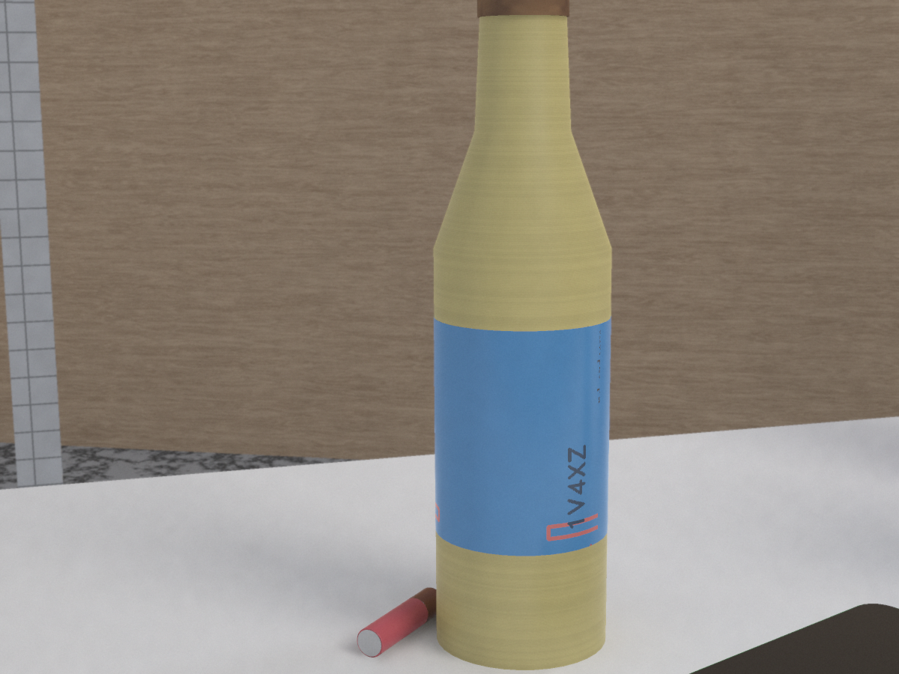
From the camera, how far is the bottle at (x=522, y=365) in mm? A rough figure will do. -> 439 mm.
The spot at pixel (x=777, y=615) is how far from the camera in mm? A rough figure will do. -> 504 mm.
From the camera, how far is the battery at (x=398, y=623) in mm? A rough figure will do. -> 477 mm.
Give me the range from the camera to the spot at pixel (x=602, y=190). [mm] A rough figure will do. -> 3357 mm.
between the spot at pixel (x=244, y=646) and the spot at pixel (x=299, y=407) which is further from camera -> The spot at pixel (x=299, y=407).
